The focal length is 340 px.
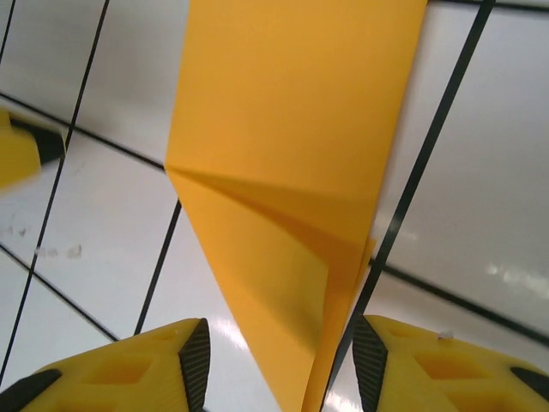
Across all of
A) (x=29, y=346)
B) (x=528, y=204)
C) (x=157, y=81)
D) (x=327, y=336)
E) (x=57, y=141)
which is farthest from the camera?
(x=29, y=346)

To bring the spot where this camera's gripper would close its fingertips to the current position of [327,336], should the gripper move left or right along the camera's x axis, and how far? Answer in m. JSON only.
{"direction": "right", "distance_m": 0.019}

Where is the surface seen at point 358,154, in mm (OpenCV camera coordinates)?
(33, -21, 133)

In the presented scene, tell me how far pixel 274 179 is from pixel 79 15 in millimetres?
176

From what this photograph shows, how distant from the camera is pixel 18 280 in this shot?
22.9 cm

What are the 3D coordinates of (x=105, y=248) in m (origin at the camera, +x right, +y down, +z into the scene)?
(-0.097, 0.022, 0.194)

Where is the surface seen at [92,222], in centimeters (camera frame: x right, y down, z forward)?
(-10.8, 0.8, 19.9)

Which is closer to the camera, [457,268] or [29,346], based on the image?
[457,268]

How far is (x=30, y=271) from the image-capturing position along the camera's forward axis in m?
0.224

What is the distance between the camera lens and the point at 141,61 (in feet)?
0.612

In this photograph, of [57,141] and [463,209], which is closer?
[463,209]

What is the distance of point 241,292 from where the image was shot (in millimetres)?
151

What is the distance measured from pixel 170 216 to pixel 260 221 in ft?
0.179

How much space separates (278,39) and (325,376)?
0.145m

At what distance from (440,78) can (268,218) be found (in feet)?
0.279

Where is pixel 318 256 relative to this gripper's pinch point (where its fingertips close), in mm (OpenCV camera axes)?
(16, -16, 44)

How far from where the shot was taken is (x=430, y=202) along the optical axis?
123 millimetres

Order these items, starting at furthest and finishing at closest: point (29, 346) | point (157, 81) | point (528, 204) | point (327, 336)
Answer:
point (29, 346), point (157, 81), point (327, 336), point (528, 204)

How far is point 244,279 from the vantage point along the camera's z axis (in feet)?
0.493

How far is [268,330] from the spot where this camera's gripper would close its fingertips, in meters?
0.055

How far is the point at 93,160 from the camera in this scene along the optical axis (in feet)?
0.658

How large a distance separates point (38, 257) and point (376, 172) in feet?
0.719

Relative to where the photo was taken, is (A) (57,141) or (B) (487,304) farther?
(A) (57,141)

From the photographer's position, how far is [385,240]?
12.9 centimetres

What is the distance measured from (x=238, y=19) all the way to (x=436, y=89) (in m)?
0.095

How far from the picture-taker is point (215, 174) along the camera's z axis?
160 mm

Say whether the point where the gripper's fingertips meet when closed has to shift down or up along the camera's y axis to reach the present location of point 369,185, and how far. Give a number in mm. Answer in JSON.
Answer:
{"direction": "up", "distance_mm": 44}
